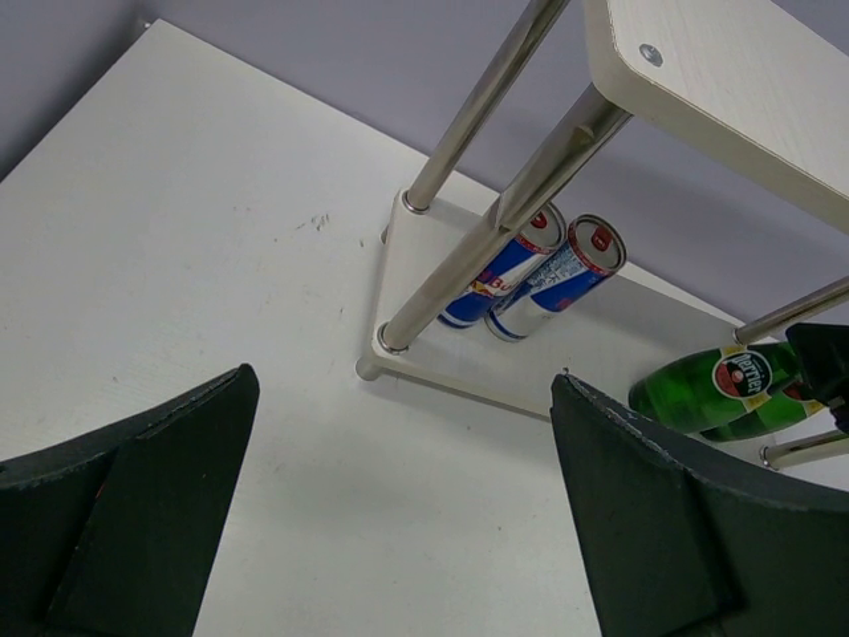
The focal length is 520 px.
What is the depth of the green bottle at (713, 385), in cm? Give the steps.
Actual size ≈ 7.0 cm
Edges: (703, 352), (726, 423)
Size in pixels = √((726 - 703)² + (423 - 352)²) = 75 px
Distance = focal length × actual size / size in pixels = 520 × 7.0 / 75 = 48.5 cm
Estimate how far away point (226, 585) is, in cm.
36.3
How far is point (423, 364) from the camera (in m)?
0.439
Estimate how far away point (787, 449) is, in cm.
55.9
